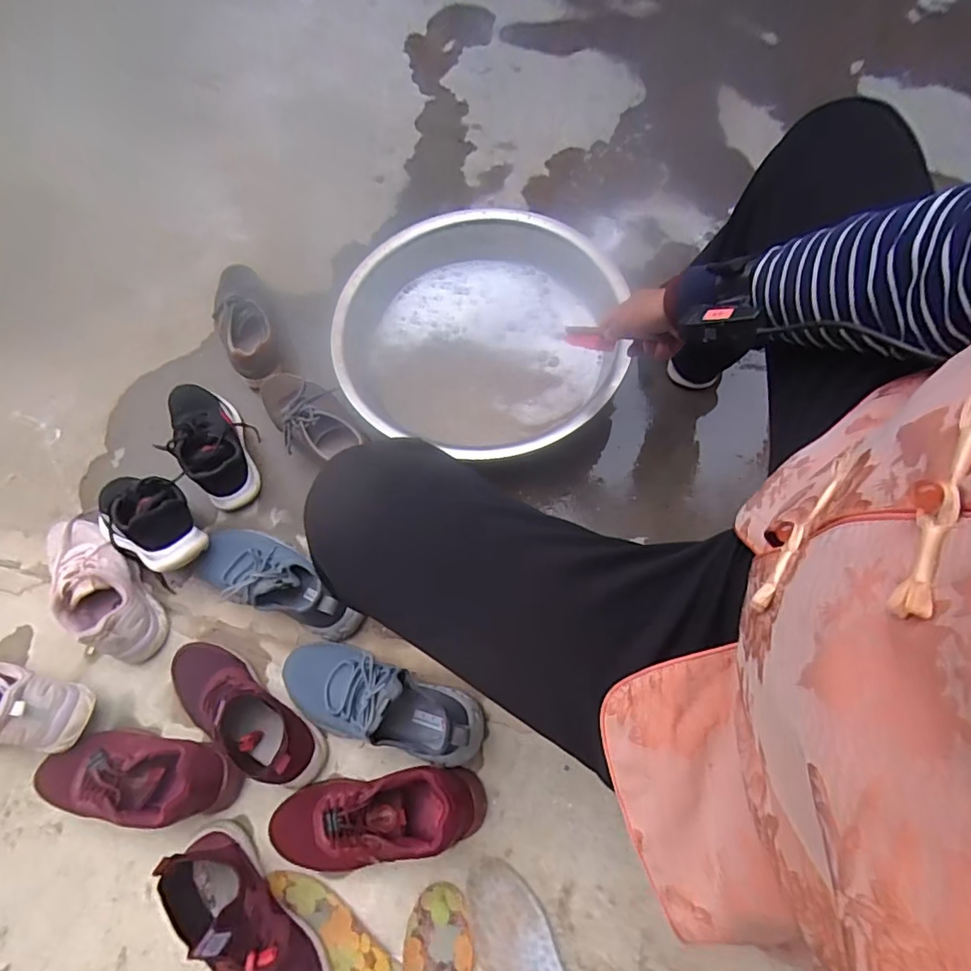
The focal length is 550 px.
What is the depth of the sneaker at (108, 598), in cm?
79.7
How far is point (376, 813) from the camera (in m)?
0.602
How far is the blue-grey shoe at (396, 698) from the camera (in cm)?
69.4
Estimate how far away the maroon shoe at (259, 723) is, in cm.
70.6
